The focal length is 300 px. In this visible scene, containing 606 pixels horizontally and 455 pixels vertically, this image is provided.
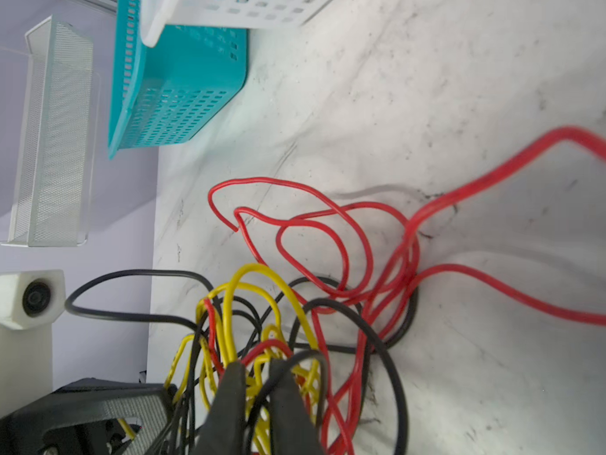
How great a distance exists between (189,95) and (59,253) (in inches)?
17.60

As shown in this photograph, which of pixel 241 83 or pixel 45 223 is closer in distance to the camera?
pixel 241 83

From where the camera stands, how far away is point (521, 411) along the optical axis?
11.7cm

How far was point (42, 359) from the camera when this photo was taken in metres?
0.168

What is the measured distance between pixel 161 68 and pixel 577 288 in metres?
0.250

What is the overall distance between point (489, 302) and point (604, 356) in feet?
0.094

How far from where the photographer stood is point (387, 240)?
0.513 feet

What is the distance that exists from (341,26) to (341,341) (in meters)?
0.177

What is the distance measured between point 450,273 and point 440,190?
0.033m

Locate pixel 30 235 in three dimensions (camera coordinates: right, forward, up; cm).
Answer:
(-36.6, 34.5, -1.1)

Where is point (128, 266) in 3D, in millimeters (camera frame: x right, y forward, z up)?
(-363, 569, -76)

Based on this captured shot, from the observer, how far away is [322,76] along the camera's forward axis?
195 millimetres

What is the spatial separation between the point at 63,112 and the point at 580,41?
0.530 metres

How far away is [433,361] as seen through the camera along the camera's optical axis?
139 mm

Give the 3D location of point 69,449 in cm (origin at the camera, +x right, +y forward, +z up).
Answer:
(-12.1, 14.3, -10.7)

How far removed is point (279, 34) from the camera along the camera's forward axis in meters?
0.234

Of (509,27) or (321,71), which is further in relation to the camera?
(321,71)

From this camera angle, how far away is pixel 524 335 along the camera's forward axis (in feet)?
0.383

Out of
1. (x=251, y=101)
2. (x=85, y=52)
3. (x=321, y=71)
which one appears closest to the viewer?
(x=321, y=71)

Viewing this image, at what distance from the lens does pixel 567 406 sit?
0.358ft

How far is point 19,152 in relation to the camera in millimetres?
431

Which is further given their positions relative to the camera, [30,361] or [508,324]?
[30,361]

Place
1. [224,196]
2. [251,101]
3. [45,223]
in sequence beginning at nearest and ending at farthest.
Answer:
[251,101] → [224,196] → [45,223]
